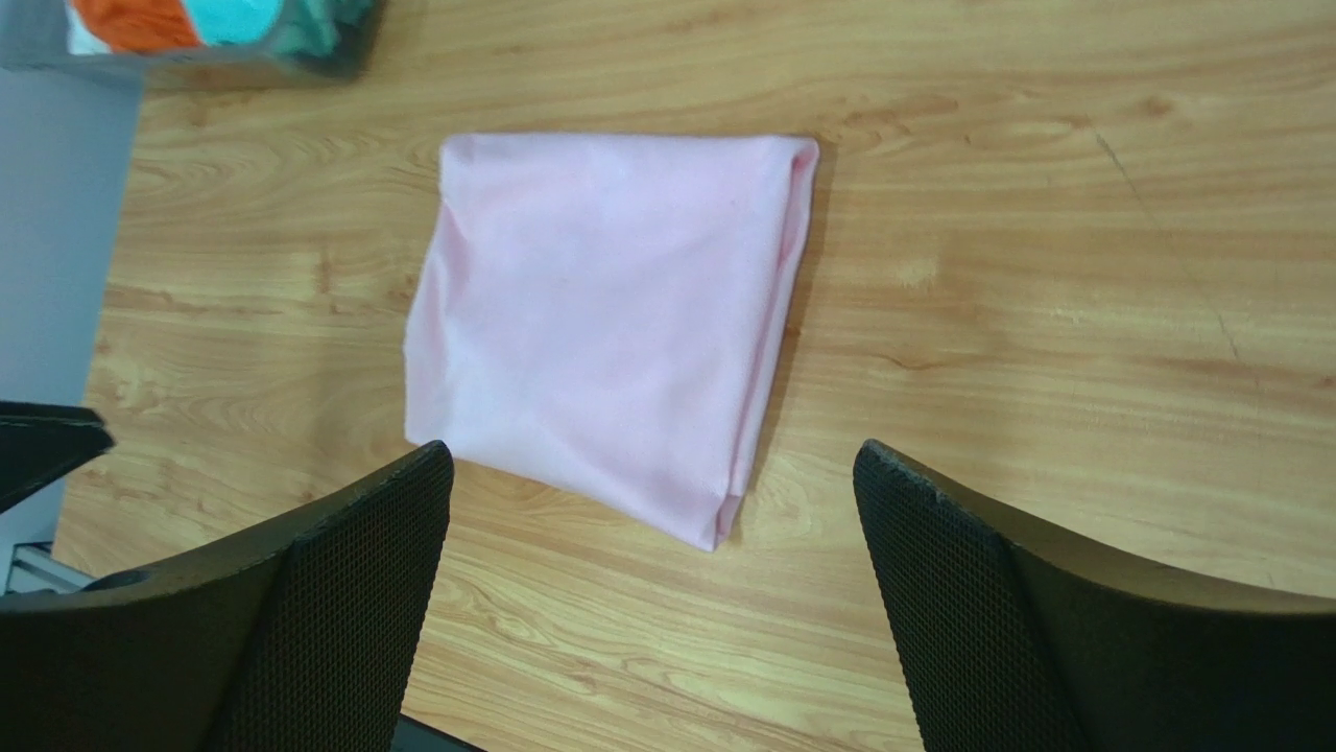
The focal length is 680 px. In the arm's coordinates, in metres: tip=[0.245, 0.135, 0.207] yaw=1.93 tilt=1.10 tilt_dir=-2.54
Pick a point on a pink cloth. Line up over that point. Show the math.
Pink cloth: pixel (600, 306)
Going straight down, the gripper lands at: (837, 468)
Offset right in the image ~ -0.115 m
Offset up in the image ~ 0.087 m
Image right, in the arm's axes = (cos(yaw), sin(yaw)) = (cos(1.93), sin(1.93)) = (-0.352, 0.936)
Image up, in the arm's axes = (-sin(yaw), cos(yaw)) = (-0.936, -0.352)
Move = offset right * image right + offset up * image up = -0.115 * (-0.352, 0.936) + 0.087 * (-0.936, -0.352) = (-0.041, -0.138) m
Goal = tip + move = (0.245, 0.135) + (-0.041, -0.138) = (0.204, -0.003) m
Length of the move = sqrt((-0.041)**2 + (-0.138)**2) = 0.144 m
Lined up before the move (within 0.02 m)? 0.144 >= 0.02, so no
